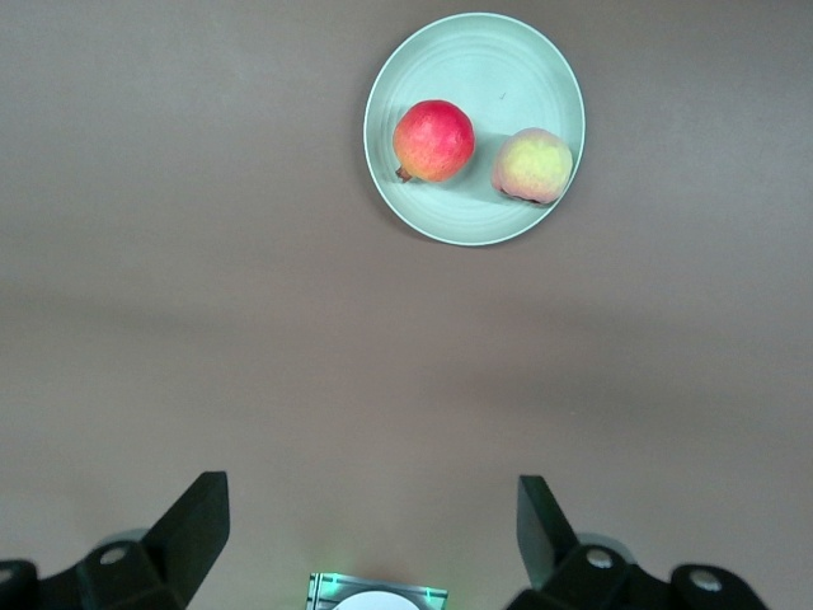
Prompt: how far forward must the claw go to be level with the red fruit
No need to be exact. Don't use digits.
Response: thirty-one centimetres

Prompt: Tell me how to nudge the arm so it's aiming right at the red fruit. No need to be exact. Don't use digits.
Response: right by four centimetres, up by eighteen centimetres

